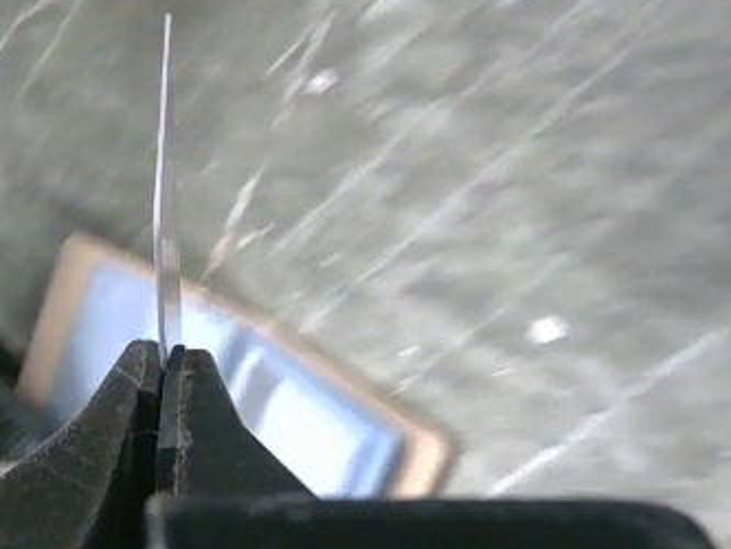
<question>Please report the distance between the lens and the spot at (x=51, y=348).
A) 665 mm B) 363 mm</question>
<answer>B</answer>
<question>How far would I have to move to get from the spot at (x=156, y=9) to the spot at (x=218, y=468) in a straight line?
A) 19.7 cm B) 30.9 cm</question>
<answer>B</answer>
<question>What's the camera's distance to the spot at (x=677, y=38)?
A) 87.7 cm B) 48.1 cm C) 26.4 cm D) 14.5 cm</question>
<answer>C</answer>
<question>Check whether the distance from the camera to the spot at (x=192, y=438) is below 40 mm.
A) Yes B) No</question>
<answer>B</answer>
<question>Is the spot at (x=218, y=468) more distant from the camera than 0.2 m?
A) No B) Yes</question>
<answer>A</answer>
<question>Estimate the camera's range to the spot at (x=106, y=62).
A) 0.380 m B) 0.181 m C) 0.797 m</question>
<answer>A</answer>
